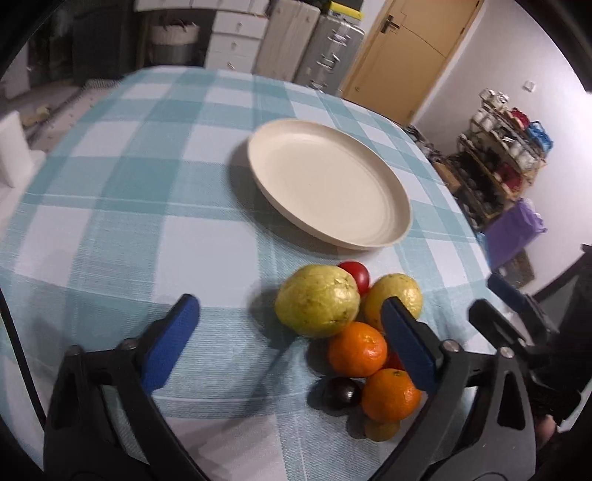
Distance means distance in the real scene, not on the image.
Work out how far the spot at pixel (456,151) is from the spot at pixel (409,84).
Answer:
That's roughly 0.99 meters.
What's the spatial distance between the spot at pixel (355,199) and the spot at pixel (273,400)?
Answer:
Around 0.25 meters, point to point.
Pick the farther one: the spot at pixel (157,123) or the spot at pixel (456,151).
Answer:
It's the spot at pixel (456,151).
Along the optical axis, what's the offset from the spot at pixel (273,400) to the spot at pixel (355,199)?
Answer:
That's about 0.16 meters.
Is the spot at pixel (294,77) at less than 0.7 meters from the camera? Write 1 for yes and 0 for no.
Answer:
0
